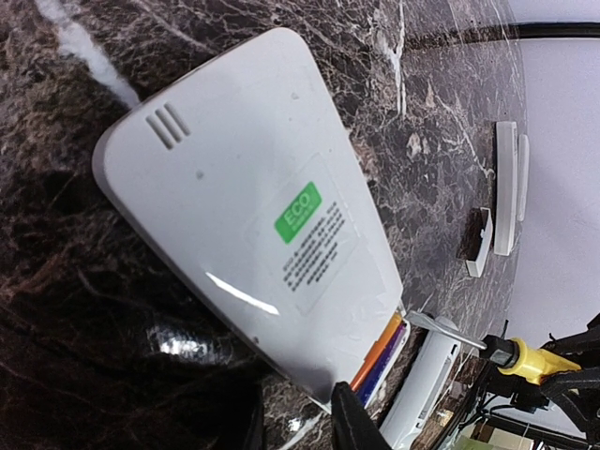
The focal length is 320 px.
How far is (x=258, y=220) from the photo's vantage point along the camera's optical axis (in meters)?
0.07

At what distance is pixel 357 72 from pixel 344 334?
0.300 feet

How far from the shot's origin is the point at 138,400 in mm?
67

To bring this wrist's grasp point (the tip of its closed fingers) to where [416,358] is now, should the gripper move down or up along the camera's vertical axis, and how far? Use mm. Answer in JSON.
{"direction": "down", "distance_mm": 30}

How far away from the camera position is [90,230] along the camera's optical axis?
0.06m

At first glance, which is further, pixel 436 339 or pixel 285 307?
pixel 436 339

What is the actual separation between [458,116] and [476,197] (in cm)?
8.2

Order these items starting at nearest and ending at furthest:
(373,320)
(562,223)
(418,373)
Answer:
(373,320), (418,373), (562,223)

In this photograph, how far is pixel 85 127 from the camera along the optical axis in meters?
0.05

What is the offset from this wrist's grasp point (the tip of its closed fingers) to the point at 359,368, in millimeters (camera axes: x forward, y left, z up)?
(12, -21, 3)

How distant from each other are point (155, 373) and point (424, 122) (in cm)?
16.0

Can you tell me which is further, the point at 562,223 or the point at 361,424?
the point at 562,223

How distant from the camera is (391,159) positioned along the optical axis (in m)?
0.13

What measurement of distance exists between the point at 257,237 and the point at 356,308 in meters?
0.05

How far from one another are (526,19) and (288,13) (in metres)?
0.81

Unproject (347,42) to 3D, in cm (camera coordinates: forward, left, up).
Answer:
(10.3, -2.0, 6.7)

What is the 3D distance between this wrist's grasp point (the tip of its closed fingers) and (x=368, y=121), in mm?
101

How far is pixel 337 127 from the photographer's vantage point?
0.08 meters

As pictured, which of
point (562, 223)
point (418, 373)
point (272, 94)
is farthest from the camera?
point (562, 223)

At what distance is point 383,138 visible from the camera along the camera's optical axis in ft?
0.41

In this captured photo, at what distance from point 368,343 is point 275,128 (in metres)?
0.08

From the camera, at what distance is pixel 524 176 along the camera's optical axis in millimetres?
404

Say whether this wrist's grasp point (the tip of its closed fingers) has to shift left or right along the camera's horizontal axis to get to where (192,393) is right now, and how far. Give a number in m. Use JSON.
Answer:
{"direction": "left", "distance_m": 0.030}

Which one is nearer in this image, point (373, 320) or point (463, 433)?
point (373, 320)

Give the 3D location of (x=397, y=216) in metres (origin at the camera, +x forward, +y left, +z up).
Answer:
(0.141, -0.048, 0.005)

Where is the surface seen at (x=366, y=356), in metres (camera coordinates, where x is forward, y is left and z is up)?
(0.107, -0.026, -0.047)

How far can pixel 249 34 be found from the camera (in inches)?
2.98
